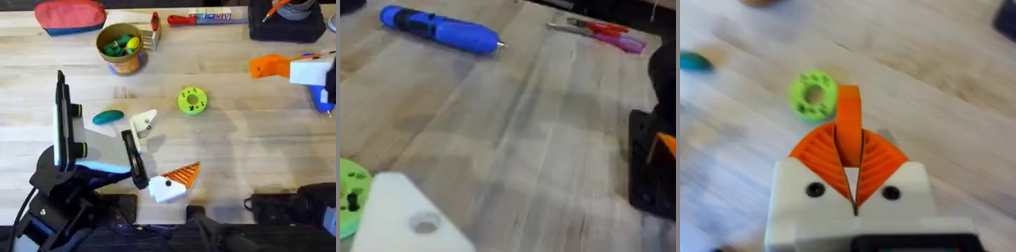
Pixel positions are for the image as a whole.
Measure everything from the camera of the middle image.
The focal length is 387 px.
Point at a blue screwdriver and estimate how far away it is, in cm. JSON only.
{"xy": [440, 29], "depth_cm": 63.3}
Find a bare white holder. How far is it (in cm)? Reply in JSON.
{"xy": [403, 239], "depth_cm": 10.4}
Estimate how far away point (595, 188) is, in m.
0.429
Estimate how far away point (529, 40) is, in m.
0.736
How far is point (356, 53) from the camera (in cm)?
58.7
